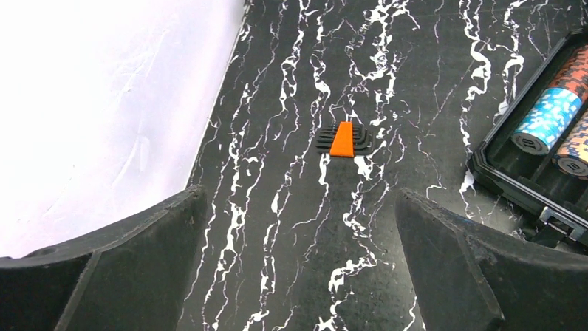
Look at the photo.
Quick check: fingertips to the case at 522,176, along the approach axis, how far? 12.8 centimeters ahead.
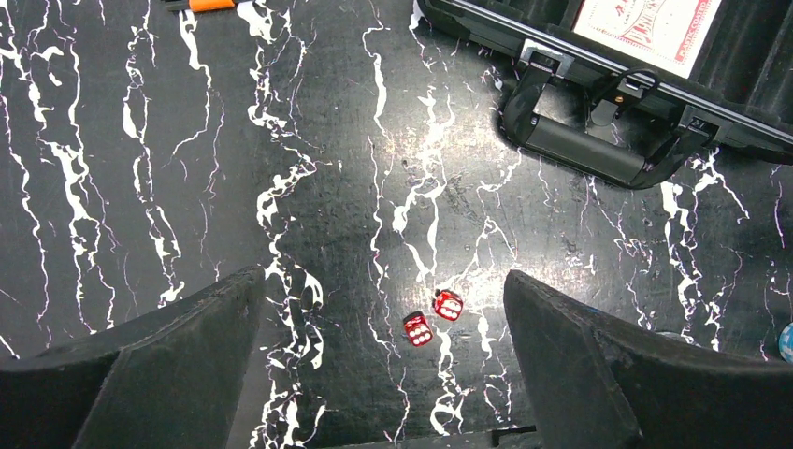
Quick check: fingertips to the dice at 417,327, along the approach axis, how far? 5.9 centimeters ahead.
